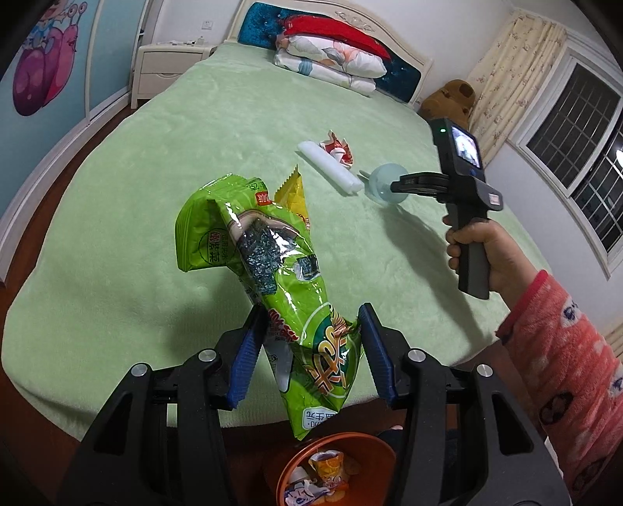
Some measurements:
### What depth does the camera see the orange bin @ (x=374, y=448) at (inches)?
13.5 in.

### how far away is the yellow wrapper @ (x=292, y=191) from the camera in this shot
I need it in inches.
5.1 in.

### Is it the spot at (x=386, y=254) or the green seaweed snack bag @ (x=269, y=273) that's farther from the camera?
The spot at (x=386, y=254).

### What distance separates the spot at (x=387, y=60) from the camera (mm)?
1147 mm.

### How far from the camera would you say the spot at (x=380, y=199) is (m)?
0.341 m.

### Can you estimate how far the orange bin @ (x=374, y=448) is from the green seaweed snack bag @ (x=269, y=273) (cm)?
47.5 cm.

